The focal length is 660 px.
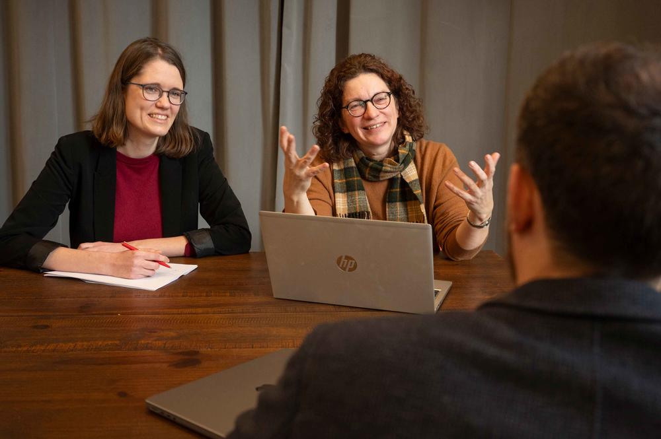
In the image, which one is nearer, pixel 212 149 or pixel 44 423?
pixel 44 423

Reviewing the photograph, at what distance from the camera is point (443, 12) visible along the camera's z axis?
3174 millimetres

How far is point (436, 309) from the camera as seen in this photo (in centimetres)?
142

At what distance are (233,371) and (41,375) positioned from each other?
319 mm

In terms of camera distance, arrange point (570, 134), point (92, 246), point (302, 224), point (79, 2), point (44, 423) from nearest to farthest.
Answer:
point (570, 134) < point (44, 423) < point (302, 224) < point (92, 246) < point (79, 2)

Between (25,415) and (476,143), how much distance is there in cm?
271

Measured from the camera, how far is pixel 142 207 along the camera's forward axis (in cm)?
230

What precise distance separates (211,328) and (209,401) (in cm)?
37

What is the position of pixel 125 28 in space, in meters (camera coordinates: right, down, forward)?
(-0.99, -0.92, 3.17)

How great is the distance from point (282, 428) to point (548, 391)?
0.25m

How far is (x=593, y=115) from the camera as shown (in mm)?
525

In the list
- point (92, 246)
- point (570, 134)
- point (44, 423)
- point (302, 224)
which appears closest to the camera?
point (570, 134)

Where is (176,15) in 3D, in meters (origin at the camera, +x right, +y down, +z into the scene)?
(-0.74, -0.98, 3.15)

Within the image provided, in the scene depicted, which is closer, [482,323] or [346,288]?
[482,323]

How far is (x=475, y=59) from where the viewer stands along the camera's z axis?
3215 mm

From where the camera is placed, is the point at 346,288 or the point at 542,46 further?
the point at 542,46

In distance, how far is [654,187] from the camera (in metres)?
0.52

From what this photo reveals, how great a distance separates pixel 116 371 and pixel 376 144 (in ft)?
4.36

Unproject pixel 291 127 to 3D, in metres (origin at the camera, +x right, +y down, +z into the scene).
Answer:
(-0.19, -0.46, 3.25)

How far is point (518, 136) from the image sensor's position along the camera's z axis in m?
0.60

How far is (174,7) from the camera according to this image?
3.14 m

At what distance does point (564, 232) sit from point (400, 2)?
281cm

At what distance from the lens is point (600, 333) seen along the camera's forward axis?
0.55 metres
